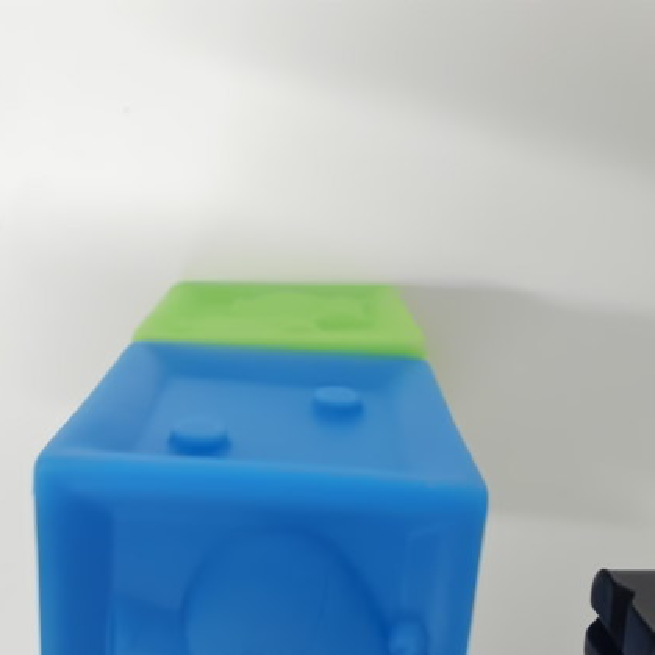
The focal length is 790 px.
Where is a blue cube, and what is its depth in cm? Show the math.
Location: (260, 516)
Opposite edges: (39, 547), (479, 547)
Apparent size = 479 - 39 = 440 px
Real size ≈ 5.3 cm
Depth = focal length × real size / apparent size = 790 × 5.3 / 440 = 9.5 cm
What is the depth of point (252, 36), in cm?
17.6
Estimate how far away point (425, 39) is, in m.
0.18
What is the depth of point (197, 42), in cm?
17.7
